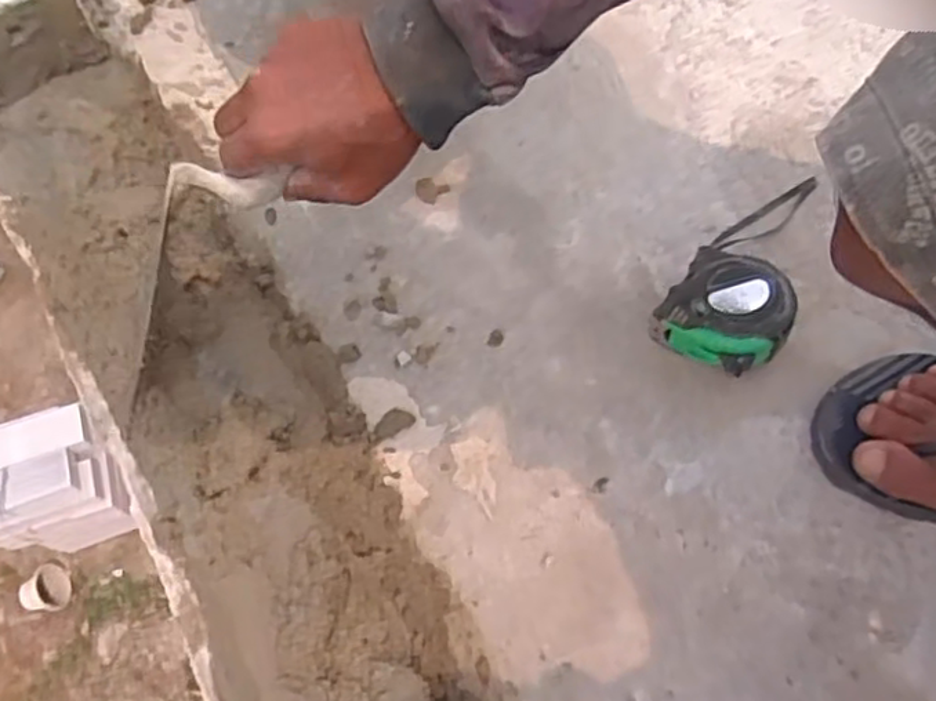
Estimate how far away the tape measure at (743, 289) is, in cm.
58.9
